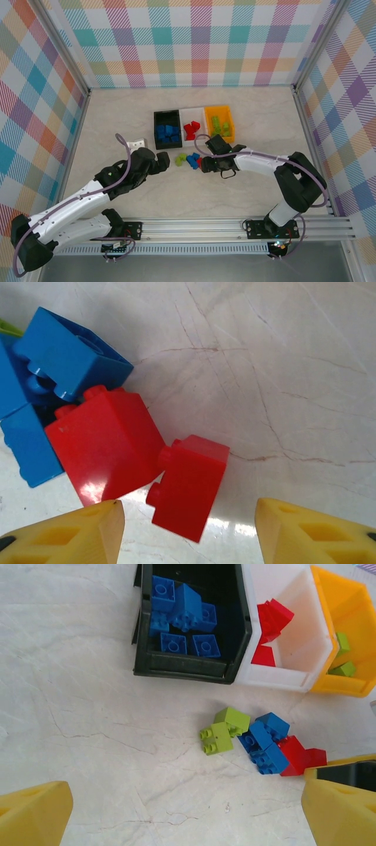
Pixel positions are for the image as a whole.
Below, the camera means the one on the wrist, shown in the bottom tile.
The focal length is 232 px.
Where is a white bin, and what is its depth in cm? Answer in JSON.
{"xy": [294, 614], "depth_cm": 31.5}
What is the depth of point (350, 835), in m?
0.068
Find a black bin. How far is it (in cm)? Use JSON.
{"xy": [183, 667], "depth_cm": 25.5}
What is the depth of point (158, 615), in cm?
28.1
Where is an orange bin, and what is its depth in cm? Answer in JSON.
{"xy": [347, 599], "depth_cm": 38.6}
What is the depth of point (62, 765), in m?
0.219
